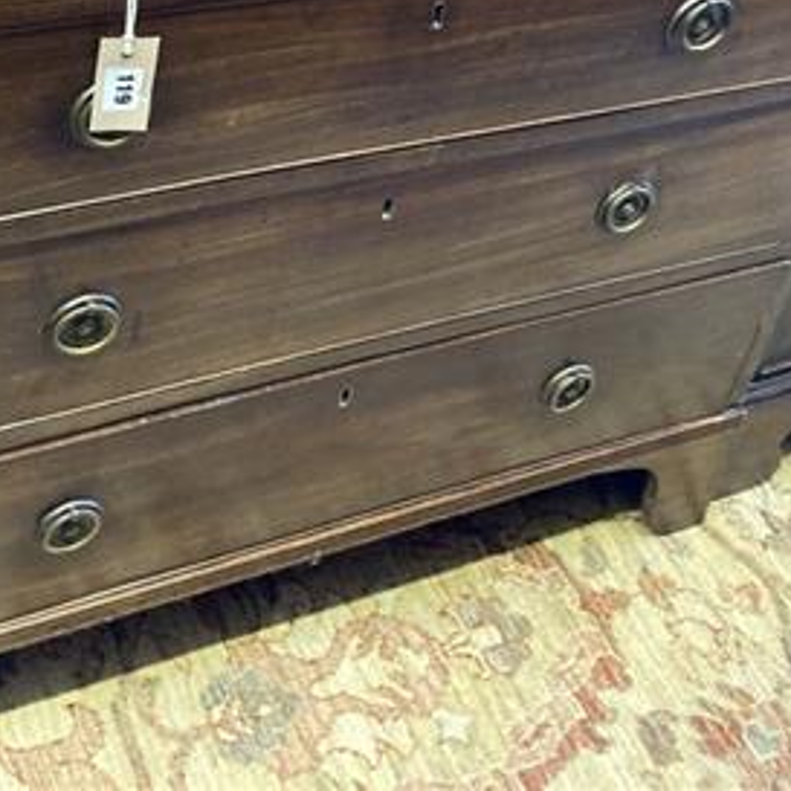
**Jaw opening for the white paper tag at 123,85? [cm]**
Roughly 4.1 cm

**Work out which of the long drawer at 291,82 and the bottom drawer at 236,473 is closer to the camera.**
The long drawer

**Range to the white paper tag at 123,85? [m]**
Roughly 1.675 m

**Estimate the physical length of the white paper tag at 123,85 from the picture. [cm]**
Roughly 6.3 cm

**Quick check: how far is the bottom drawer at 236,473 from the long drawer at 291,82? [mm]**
Roughly 421 mm

